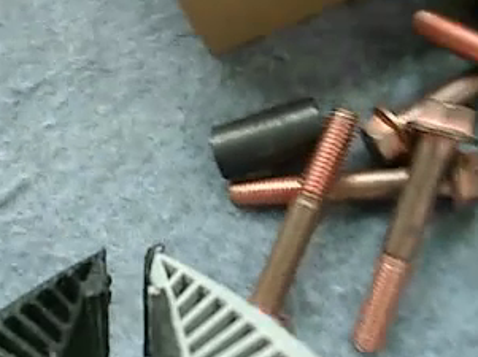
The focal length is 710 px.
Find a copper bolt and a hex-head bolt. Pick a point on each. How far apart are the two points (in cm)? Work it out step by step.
Copper bolt: pixel (386, 134), depth: about 20.7 cm
Hex-head bolt: pixel (447, 126), depth: about 19.1 cm
Offset across the image: about 1.1 cm
Depth offset = 20.7 - 19.1 = 1.6 cm
Total distance = sqrt(offset across the image^2 + depth offset^2) = sqrt(1.1^2 + 1.6^2) = 1.9 cm
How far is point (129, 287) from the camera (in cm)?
23.8
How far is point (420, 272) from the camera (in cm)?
21.0
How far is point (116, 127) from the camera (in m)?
0.255
